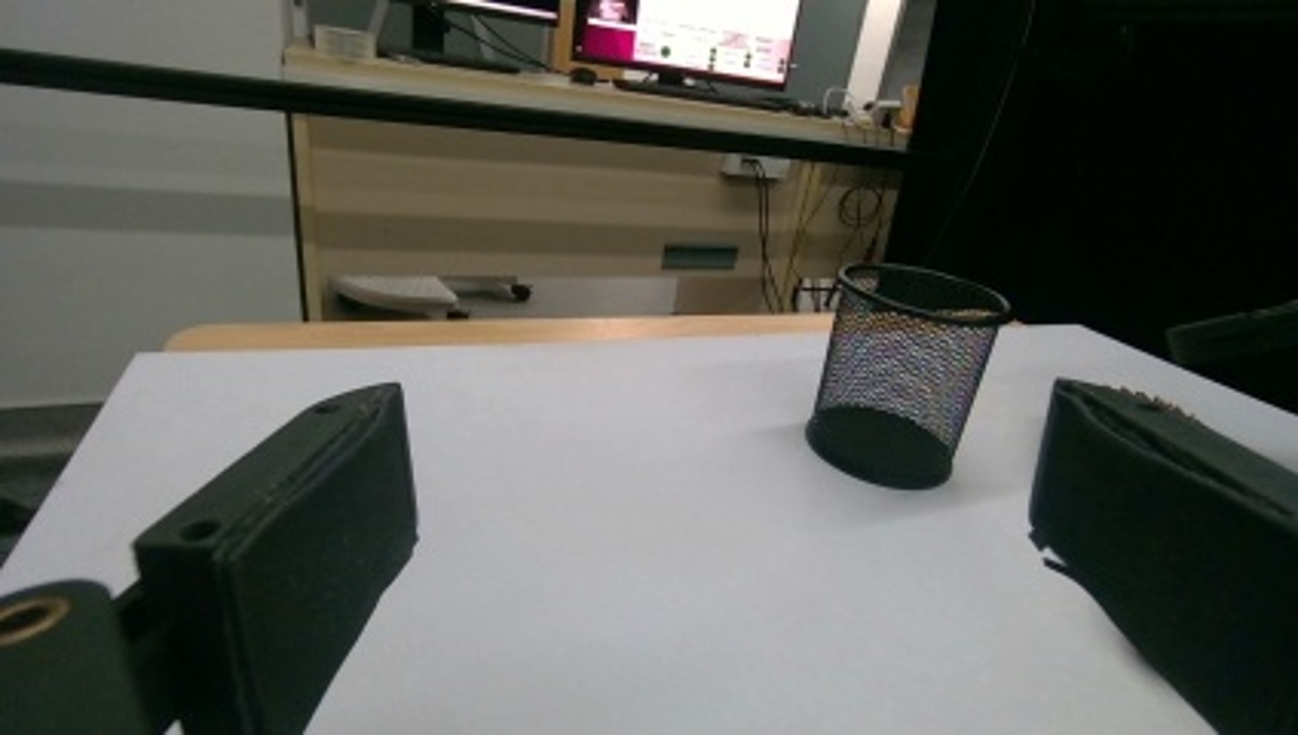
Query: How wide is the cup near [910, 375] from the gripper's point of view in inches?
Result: 3.0 inches wide.
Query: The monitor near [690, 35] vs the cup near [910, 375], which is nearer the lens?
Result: Closer: the cup
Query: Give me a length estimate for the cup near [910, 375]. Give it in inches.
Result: My estimate is 4.9 inches.
